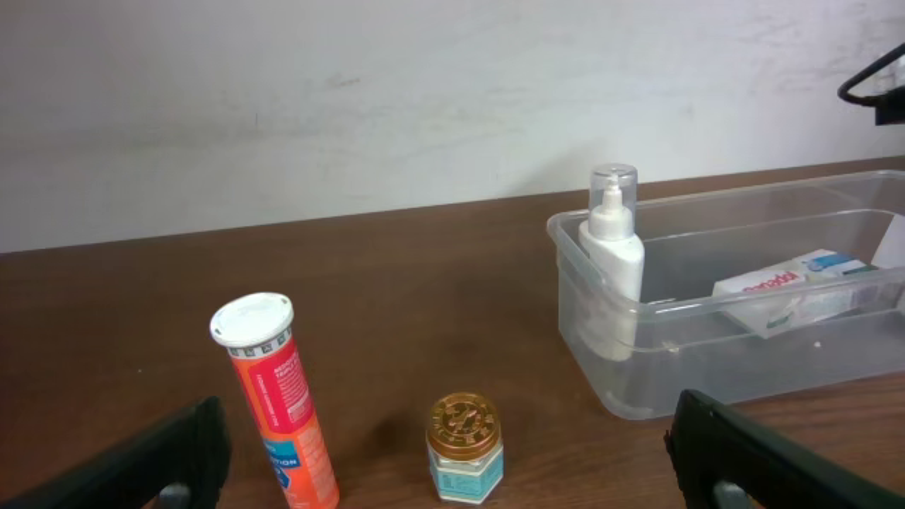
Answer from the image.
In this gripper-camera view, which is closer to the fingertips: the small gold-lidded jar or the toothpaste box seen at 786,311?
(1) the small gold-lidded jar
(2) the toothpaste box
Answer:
1
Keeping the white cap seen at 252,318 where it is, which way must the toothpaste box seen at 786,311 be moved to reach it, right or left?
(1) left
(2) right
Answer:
1
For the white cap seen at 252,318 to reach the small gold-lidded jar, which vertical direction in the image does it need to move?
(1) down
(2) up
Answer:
1
